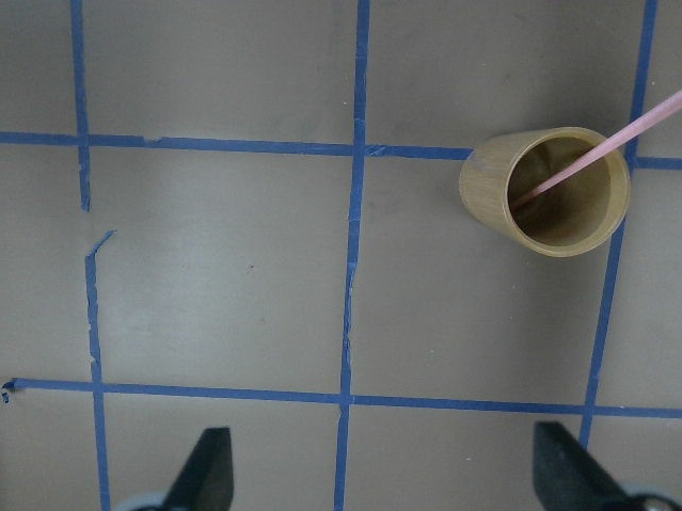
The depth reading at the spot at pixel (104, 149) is 17.5 inches.
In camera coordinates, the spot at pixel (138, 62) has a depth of 16.8 inches.
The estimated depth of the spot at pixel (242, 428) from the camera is 19.6 inches.
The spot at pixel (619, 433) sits 19.2 inches from the camera.
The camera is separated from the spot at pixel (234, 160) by 17.4 inches.
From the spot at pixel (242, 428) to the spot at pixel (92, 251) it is 8.9 inches.
